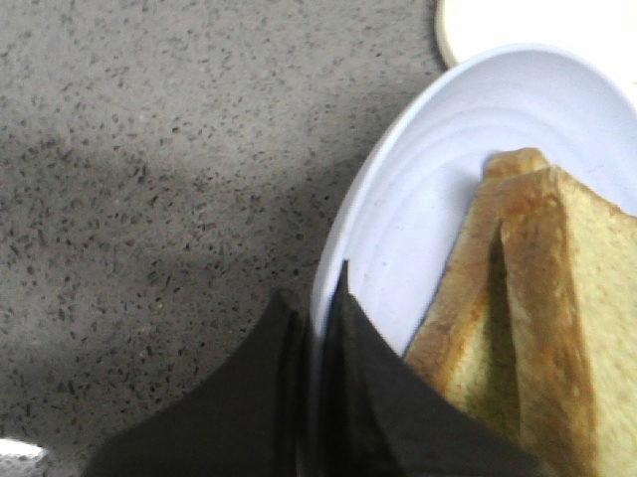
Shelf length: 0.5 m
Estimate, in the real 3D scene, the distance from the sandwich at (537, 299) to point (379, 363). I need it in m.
0.092 m
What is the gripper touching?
Apparently the white plate's rim
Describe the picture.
A close-up shows toasted-looking bread on a white plate on a speckled grey surface, with blurry dark gripper fingers at the bottom and part of another pale object at the top right.
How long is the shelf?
0.5 m
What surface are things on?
They are on a dark grey, speckled surface.
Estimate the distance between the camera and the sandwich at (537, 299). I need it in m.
0.156 m
